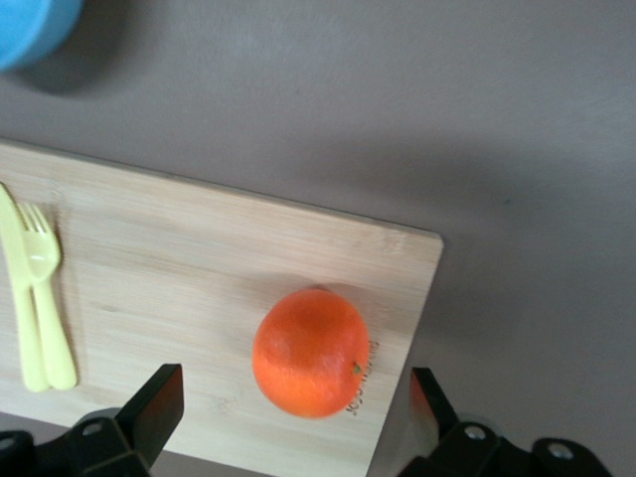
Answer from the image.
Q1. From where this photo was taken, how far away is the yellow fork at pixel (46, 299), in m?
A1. 0.283 m

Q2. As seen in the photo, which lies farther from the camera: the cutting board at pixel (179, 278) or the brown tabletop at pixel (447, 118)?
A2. The cutting board

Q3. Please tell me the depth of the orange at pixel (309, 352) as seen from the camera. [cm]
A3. 20.9 cm

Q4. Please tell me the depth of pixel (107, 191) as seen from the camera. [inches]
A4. 10.1 in

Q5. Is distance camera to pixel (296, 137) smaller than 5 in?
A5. No

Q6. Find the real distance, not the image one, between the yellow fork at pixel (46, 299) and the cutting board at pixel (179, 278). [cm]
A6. 10.5 cm

